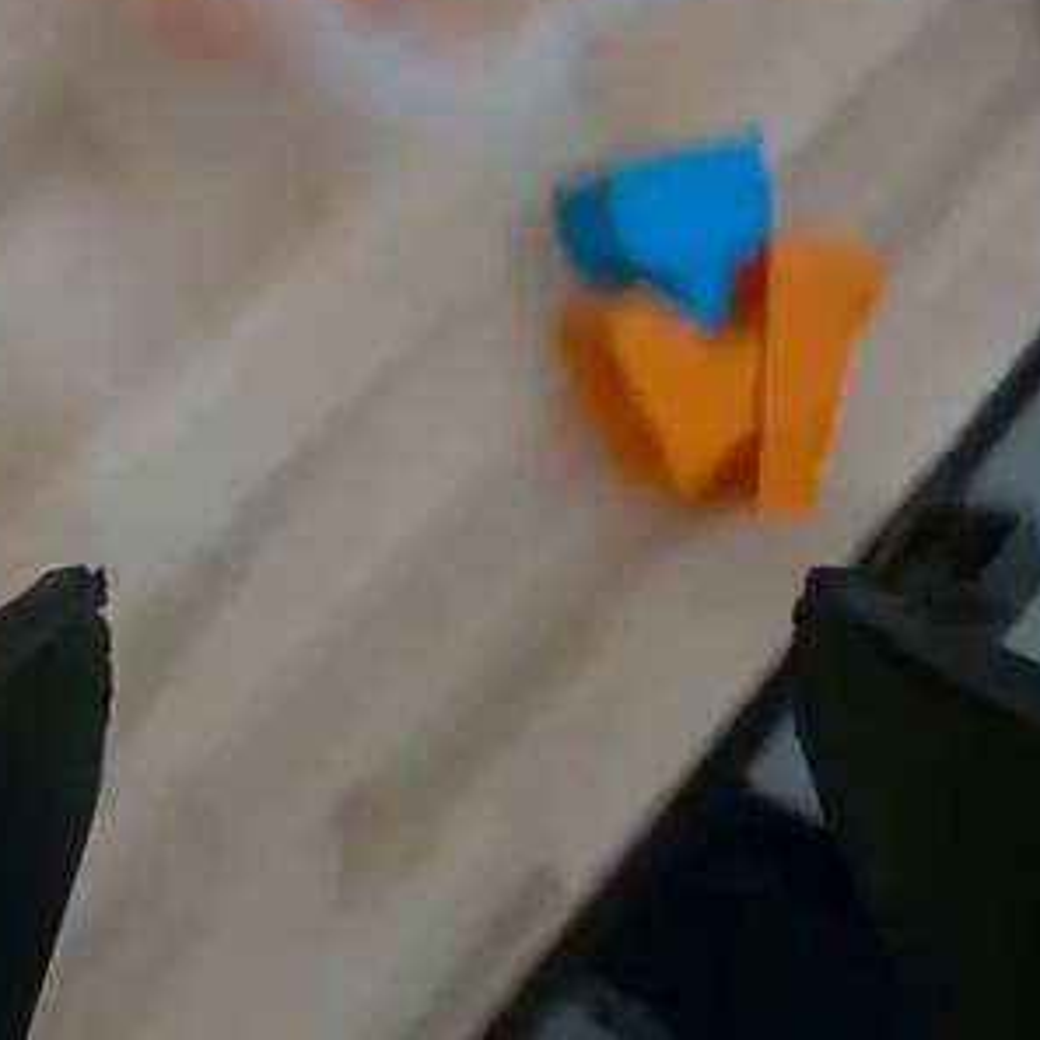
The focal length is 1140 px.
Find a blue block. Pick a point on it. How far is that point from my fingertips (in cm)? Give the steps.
Where the fingertips would meet: pixel (458, 618), depth: about 11.0 cm
Blue block: pixel (660, 222), depth: about 35.6 cm
Forward = object depth - fingertip depth = 35.6 - 11.0 = 24.6 cm
Right of the fingertips: about 8.6 cm
Down from the fingertips: about -8.1 cm
Total distance = sqrt(forward^2 + right^2 + down^2) = sqrt(24.6^2 + 8.6^2 + (-8.1)^2) = 27.3 cm
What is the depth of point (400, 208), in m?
0.35
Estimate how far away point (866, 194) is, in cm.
43.3
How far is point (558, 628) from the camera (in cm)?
38.2
